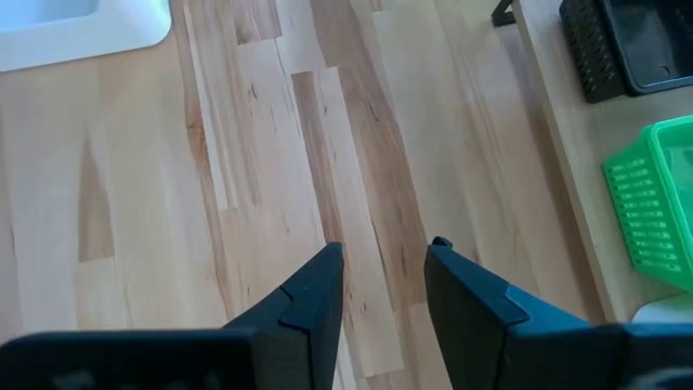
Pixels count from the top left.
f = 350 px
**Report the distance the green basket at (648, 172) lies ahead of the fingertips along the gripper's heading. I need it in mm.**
129

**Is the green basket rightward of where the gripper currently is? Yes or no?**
yes

